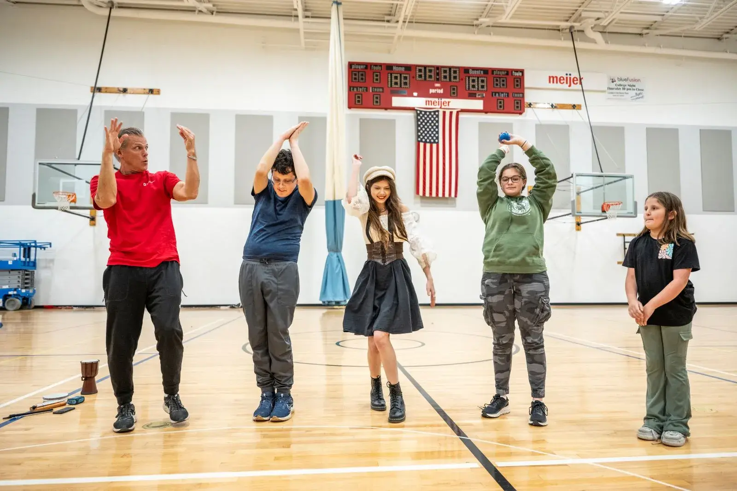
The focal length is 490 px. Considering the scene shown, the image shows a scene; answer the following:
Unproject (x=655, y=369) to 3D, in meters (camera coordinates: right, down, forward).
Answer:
(1.38, 0.60, 2.35)

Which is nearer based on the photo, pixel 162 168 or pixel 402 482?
pixel 402 482

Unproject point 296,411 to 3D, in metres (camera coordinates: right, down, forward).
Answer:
(-0.41, 0.96, 2.82)

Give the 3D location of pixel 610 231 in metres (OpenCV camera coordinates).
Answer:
(5.74, -0.34, 11.63)

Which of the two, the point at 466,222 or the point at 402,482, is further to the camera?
the point at 466,222

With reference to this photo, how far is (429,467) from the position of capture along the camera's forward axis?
1.99 m

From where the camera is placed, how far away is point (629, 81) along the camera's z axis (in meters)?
11.9

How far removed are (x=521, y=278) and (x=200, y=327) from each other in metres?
5.65

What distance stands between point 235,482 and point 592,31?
1278cm

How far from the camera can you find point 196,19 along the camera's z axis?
10703 mm

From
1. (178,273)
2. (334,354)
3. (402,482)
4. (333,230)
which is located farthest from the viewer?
(333,230)

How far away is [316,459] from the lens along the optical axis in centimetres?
207

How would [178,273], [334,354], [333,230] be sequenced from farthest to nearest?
1. [333,230]
2. [334,354]
3. [178,273]

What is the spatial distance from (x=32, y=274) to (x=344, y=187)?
21.7 ft

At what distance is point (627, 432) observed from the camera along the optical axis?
2.44 m

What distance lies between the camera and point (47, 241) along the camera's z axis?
34.0 feet

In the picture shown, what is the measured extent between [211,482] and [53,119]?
11.2 metres

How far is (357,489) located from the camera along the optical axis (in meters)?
1.78

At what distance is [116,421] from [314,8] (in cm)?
1055

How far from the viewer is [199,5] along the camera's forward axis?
10422 mm

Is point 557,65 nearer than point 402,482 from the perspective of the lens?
No

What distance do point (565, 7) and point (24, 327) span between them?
12.1 metres

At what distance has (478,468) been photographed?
1973 millimetres
